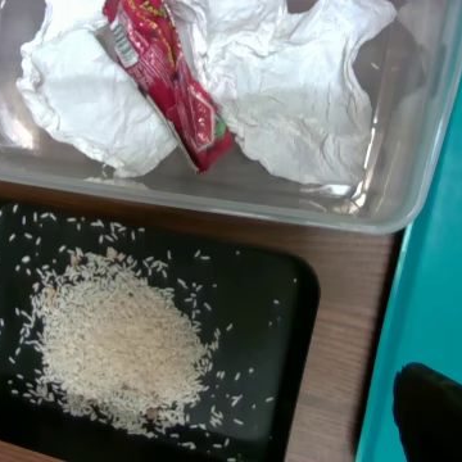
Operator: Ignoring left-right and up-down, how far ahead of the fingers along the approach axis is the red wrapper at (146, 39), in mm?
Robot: roughly 226 mm
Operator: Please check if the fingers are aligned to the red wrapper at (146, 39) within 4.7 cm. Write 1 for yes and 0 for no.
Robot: 0
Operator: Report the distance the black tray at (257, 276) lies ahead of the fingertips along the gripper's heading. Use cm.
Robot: roughly 18.7 cm
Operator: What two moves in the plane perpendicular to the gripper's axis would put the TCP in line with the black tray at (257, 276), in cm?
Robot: right by 4.3 cm and down by 9.0 cm
